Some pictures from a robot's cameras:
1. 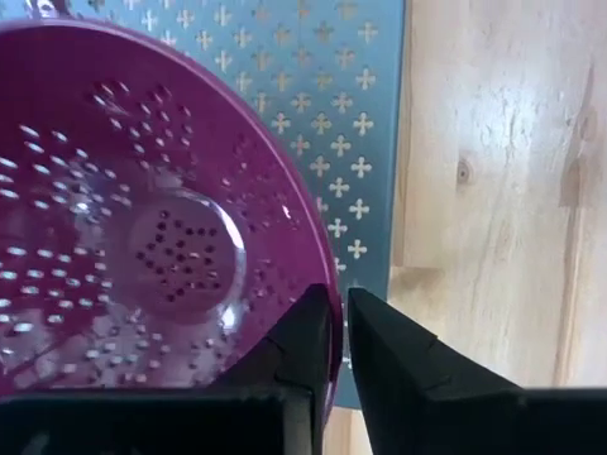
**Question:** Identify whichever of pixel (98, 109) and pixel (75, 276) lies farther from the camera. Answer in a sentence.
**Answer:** Ranking pixel (98, 109) and pixel (75, 276) by depth, the farther comes out as pixel (75, 276).

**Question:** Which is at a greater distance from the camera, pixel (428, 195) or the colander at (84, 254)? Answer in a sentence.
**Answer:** Out of pixel (428, 195) and the colander at (84, 254), the one further from the camera is pixel (428, 195).

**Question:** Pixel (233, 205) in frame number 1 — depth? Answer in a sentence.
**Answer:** Looking through the camera, pixel (233, 205) in frame number 1 is about 14.4 centimetres away.

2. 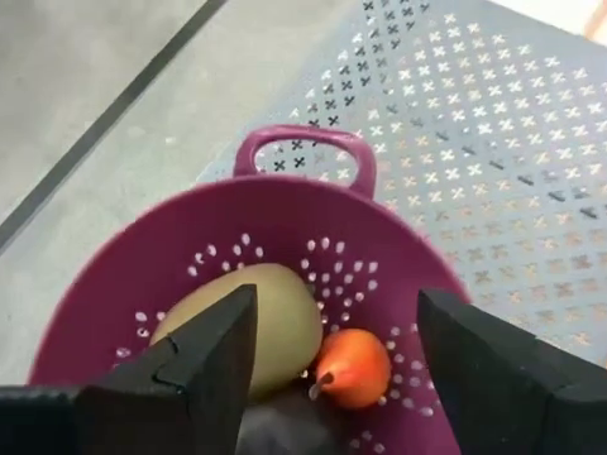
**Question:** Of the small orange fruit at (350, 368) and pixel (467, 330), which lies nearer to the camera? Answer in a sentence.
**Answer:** Between the small orange fruit at (350, 368) and pixel (467, 330), the one more in the foreground is pixel (467, 330).

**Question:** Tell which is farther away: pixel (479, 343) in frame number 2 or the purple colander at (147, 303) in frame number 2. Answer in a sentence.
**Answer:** Of pixel (479, 343) in frame number 2 and the purple colander at (147, 303) in frame number 2, the more remote from the camera is the purple colander at (147, 303) in frame number 2.

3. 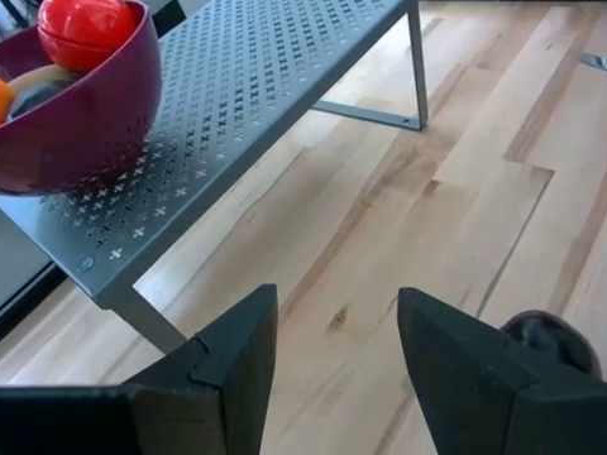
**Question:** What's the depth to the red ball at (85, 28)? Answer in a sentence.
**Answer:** The camera sees the red ball at (85, 28) at a depth of 22.7 centimetres.

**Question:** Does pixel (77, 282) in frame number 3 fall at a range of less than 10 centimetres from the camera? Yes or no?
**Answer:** no

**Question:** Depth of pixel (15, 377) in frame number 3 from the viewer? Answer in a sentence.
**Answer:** Pixel (15, 377) in frame number 3 sits 34.9 centimetres from the camera.

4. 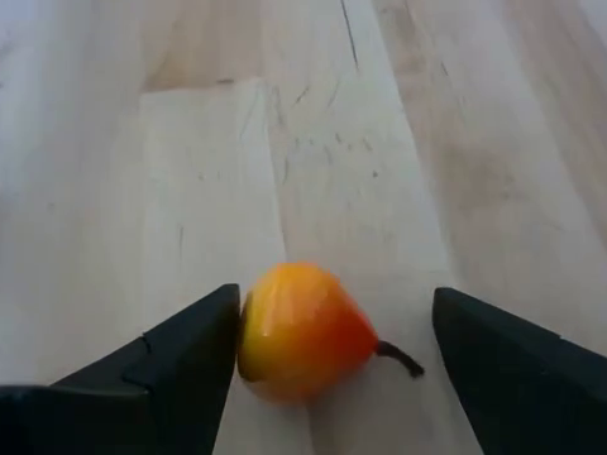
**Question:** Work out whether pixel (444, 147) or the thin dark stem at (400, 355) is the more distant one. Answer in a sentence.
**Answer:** Given pixel (444, 147) and the thin dark stem at (400, 355), the farther one from the lens is pixel (444, 147).

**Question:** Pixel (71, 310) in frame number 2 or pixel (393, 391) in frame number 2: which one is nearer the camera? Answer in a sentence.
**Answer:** Of the two, pixel (71, 310) in frame number 2 and pixel (393, 391) in frame number 2, the one nearest the camera is pixel (71, 310) in frame number 2.

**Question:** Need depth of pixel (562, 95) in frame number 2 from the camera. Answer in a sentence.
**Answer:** The estimated depth of pixel (562, 95) in frame number 2 from the camera is 21.6 centimetres.

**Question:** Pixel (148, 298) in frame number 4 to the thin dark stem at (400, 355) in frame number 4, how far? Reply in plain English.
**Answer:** Straight-line distance, pixel (148, 298) in frame number 4 to the thin dark stem at (400, 355) in frame number 4: 7.0 centimetres.

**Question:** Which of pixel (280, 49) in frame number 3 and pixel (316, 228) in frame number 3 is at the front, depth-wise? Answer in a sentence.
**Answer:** Measured from the camera, the closer of pixel (280, 49) in frame number 3 and pixel (316, 228) in frame number 3 is pixel (280, 49) in frame number 3.

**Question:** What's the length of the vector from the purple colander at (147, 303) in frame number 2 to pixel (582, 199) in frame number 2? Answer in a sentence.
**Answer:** distance from the purple colander at (147, 303) in frame number 2 to pixel (582, 199) in frame number 2 is roughly 20.4 centimetres

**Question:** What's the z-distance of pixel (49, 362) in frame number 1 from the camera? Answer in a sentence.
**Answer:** Judging by eye, pixel (49, 362) in frame number 1 is 14.7 centimetres from the camera.

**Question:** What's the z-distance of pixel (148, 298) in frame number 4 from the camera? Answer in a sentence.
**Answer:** Relative to the camera, pixel (148, 298) in frame number 4 sits at a depth of 11.4 centimetres.

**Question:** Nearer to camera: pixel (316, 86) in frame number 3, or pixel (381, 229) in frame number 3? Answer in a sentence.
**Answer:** When pixel (316, 86) in frame number 3 and pixel (381, 229) in frame number 3 are compared by distance to the camera, the closer is pixel (316, 86) in frame number 3.

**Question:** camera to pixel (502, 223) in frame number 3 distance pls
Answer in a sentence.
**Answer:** Pixel (502, 223) in frame number 3 is at a depth of 31.4 centimetres.

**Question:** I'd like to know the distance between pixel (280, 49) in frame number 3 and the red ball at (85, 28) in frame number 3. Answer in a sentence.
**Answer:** Going straight from pixel (280, 49) in frame number 3 to the red ball at (85, 28) in frame number 3 covers 12.9 centimetres.

